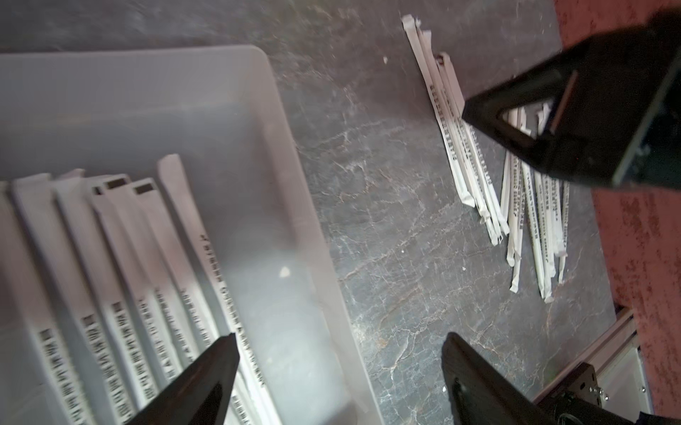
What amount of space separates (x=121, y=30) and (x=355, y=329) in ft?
0.95

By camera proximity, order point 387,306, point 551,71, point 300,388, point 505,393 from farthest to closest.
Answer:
point 387,306 > point 300,388 > point 551,71 > point 505,393

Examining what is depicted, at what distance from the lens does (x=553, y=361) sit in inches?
13.86

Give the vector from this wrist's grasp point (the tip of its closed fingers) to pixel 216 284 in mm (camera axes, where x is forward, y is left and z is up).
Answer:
(80, 90, 0)

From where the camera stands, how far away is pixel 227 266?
18.0 cm

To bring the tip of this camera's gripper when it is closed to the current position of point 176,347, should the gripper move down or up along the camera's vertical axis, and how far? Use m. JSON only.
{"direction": "down", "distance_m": 0.037}

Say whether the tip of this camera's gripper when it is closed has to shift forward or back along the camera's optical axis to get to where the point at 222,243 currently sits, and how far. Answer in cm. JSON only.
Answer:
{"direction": "forward", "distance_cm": 8.6}

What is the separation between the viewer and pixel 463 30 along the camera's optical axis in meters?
0.34

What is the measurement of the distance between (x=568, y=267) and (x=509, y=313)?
0.17 metres

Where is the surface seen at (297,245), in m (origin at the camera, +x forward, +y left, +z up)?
(0.206, 0.034, -0.028)

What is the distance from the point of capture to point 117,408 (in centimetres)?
14.4

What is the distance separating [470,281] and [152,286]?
1.056ft

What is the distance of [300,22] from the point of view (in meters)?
0.23

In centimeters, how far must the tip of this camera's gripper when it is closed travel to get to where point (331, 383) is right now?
14.0

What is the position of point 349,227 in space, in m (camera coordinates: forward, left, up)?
(0.232, -0.011, -0.016)

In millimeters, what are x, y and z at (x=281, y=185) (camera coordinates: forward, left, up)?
(205, 48, 20)

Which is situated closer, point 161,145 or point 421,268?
point 161,145

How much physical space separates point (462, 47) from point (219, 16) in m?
0.32

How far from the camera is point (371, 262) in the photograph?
0.24 meters

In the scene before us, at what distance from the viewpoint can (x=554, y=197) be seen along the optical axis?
0.39m

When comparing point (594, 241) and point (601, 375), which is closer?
point (601, 375)

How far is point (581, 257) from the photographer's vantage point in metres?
0.42

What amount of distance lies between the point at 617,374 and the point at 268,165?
0.67 m

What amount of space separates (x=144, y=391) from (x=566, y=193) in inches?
23.34

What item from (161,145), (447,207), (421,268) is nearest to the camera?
(161,145)

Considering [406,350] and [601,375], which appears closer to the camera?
[406,350]

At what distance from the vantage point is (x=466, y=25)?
0.35 meters
